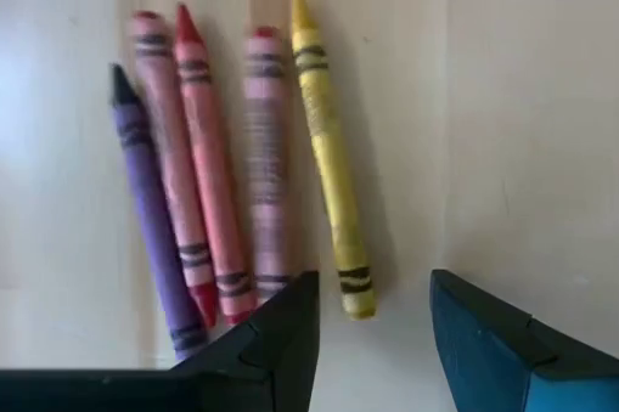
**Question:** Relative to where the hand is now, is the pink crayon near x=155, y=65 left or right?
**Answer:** left

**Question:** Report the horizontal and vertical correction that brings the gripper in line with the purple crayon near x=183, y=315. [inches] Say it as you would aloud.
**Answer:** left by two inches and down by zero inches

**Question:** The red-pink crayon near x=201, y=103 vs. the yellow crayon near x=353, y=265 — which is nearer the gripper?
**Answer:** the yellow crayon

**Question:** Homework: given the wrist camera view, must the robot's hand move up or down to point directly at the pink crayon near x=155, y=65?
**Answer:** up

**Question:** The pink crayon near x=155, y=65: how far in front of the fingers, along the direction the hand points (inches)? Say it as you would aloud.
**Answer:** one inch

